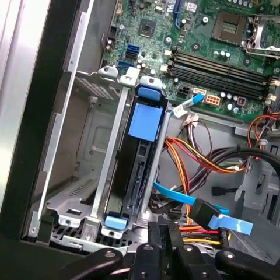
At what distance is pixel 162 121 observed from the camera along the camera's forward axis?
0.625 ft

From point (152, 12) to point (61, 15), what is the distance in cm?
19.0

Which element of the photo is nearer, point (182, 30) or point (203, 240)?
point (203, 240)

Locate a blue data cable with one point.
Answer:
(215, 215)

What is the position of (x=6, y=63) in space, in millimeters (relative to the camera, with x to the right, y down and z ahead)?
(-194, -112, 343)

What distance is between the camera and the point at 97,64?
310 mm

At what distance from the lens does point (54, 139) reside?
17.3 centimetres

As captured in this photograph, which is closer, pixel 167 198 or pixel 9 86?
pixel 167 198

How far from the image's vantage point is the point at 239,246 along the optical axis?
0.24 metres

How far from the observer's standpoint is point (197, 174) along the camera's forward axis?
0.27 m

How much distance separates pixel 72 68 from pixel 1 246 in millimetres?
140

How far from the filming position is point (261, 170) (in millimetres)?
277

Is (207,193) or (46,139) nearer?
(46,139)

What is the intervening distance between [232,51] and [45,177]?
0.29 m

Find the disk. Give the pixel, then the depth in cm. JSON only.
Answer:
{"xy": [136, 168], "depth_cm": 18.7}

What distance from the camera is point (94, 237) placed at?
0.18m

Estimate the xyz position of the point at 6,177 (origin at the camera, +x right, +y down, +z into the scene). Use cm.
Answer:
(-19.8, 5.6, 34.8)

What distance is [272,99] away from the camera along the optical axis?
297 millimetres

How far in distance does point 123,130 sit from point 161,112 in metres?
0.04
